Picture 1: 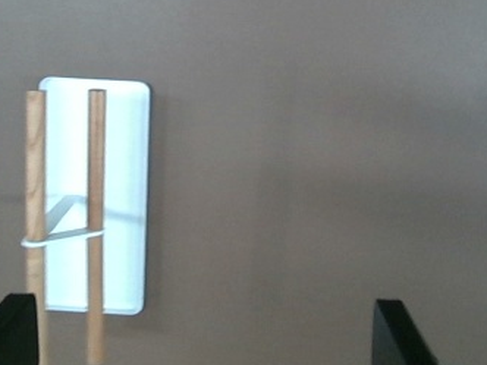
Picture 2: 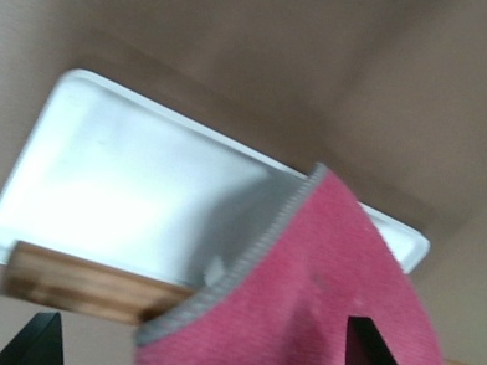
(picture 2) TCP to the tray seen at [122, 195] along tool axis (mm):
77
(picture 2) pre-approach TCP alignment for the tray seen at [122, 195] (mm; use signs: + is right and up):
(-46, 39)
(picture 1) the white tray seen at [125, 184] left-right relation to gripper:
left
